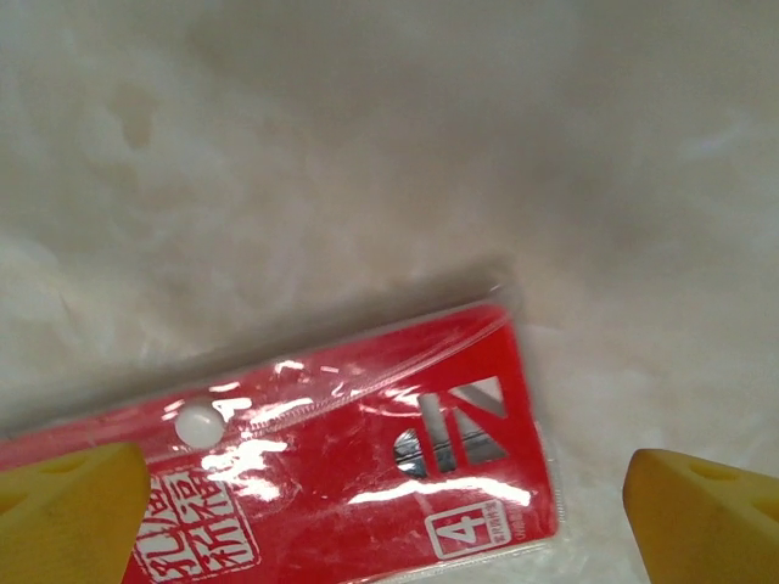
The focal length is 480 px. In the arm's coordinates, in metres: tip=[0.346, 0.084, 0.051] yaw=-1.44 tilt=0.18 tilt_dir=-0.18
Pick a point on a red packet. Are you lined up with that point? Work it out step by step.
Red packet: pixel (374, 456)
Where the gripper would land: (378, 396)
Offset right in the image ≈ -0.001 m
Offset up in the image ≈ -0.018 m
Image right, in the arm's axes = (cos(yaw), sin(yaw)) = (cos(-1.44), sin(-1.44)) = (0.130, -0.991)
Image up, in the arm's axes = (-sin(yaw), cos(yaw)) = (0.991, 0.130)
Move = offset right × image right + offset up × image up = -0.001 × (0.130, -0.991) + (-0.018) × (0.991, 0.130) = (-0.018, -0.001) m
New position = tip + move = (0.346, 0.084) + (-0.018, -0.001) = (0.328, 0.083) m
Distance to move = √((-0.018)² + (-0.001)²) = 0.018 m
Lined up (within 0.02 m)? 0.018 < 0.02, so yes
